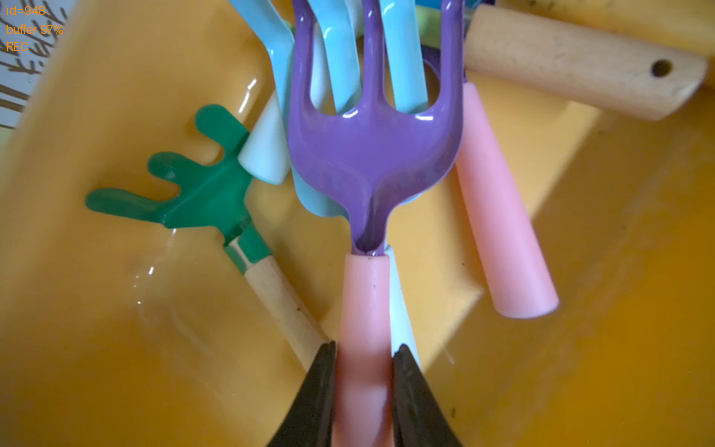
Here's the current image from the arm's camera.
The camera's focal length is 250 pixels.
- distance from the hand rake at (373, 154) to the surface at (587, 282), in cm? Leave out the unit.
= 12.9
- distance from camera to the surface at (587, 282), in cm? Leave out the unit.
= 12.9
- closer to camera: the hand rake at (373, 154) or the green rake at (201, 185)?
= hand rake
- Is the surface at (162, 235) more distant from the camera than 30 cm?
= Nope
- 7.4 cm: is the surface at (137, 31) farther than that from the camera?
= Yep
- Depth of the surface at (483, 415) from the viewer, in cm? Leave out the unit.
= 13.6
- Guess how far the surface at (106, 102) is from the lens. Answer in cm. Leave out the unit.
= 10.8
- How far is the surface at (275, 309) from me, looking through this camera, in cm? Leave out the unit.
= 13.4
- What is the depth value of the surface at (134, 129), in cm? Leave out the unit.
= 11.9
